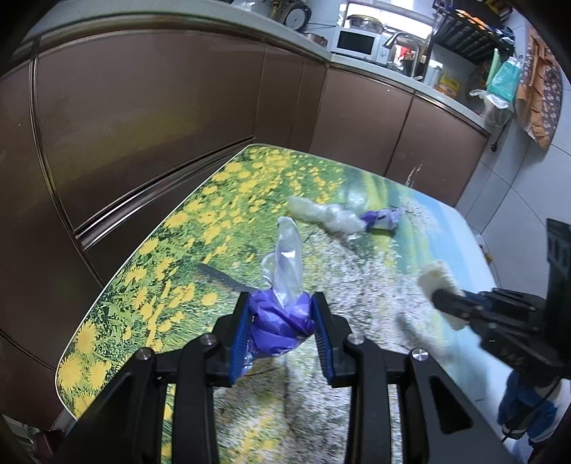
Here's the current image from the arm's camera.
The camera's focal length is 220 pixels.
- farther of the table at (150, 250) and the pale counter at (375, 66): pale counter
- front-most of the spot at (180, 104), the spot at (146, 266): spot at (146, 266)
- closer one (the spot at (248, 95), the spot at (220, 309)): spot at (220, 309)
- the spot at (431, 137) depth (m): 0.82
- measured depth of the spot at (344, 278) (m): 0.24
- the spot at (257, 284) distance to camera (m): 0.22
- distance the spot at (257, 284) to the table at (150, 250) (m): 0.14
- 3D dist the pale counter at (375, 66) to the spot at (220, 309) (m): 1.17
